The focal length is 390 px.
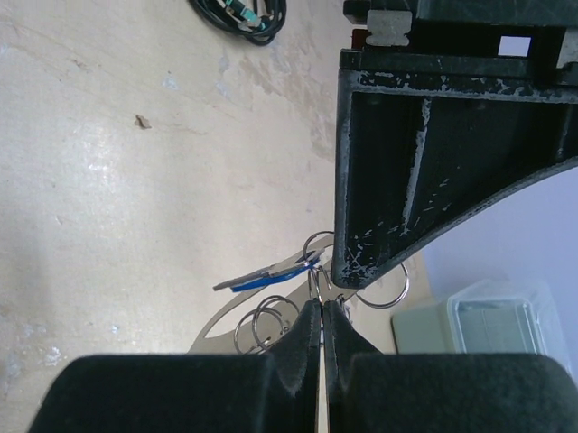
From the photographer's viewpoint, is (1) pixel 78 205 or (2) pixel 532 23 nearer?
(2) pixel 532 23

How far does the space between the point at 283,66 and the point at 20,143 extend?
0.371 m

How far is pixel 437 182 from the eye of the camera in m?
0.119

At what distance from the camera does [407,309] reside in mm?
608

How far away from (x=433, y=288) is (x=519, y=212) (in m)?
0.223

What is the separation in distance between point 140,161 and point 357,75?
32.7 centimetres

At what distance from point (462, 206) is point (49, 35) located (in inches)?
14.94

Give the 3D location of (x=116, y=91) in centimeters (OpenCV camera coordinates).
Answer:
(-16.1, -11.7, 38.5)

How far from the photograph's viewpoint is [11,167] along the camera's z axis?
12.21 inches

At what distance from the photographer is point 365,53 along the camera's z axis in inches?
3.75

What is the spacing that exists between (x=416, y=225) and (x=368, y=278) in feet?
0.091

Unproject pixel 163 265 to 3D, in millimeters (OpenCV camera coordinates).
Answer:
(-115, 46, 374)

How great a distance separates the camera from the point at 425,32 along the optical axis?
3.55 inches

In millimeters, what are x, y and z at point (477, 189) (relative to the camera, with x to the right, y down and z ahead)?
(59, -8, 118)

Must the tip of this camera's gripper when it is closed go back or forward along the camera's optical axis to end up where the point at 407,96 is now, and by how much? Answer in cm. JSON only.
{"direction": "back", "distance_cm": 4.2}

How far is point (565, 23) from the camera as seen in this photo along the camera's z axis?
76 millimetres

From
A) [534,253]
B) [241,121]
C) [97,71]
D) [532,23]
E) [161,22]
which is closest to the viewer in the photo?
[532,23]

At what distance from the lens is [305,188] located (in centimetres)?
55.3

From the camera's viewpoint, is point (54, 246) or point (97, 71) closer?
point (54, 246)

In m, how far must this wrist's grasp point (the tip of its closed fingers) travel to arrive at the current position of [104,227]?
0.261

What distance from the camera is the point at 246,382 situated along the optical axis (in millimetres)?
33

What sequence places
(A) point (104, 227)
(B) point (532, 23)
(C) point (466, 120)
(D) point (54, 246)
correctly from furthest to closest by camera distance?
(A) point (104, 227) → (D) point (54, 246) → (C) point (466, 120) → (B) point (532, 23)

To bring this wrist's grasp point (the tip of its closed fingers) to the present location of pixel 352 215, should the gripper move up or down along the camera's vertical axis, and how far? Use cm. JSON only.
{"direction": "up", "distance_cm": 2.9}

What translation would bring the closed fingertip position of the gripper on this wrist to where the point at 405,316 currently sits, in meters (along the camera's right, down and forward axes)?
(0.172, 0.130, 0.458)

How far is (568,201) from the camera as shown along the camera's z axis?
62.3 centimetres

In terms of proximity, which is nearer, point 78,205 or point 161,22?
point 78,205

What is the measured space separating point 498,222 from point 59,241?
68.6 cm
